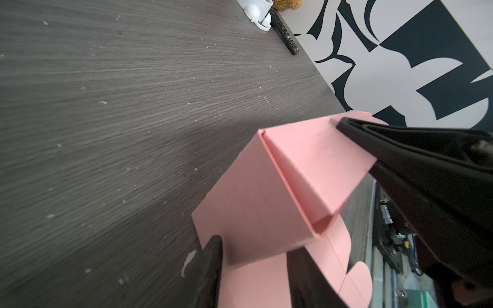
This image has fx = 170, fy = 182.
closest to cam between the pink paper box seen at x=256, y=197 and the remote seen at x=284, y=35? pink paper box
closest to cam between the table seen at x=106, y=106 and the surface at x=347, y=33? table seen at x=106, y=106
closest to cam between the surface at x=104, y=162 and the white alarm clock seen at x=256, y=9? surface at x=104, y=162
closest to cam between the surface at x=164, y=16 and the surface at x=167, y=247? surface at x=167, y=247
closest to cam between the surface at x=146, y=33 and the surface at x=429, y=11? surface at x=146, y=33
So how far away from us is the surface at x=334, y=130 in this picture in centimeters? Leave out the unit. 10.6
